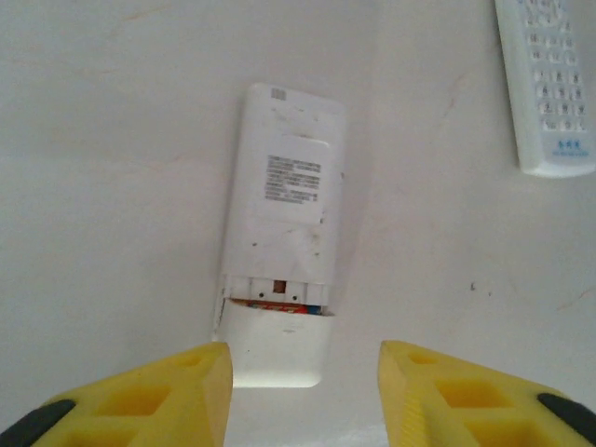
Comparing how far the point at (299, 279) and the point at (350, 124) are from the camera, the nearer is the point at (299, 279).
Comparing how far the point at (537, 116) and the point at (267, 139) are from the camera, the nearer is the point at (267, 139).
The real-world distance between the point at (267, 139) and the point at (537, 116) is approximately 0.17 metres.
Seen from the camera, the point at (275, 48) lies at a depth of 0.19 metres.
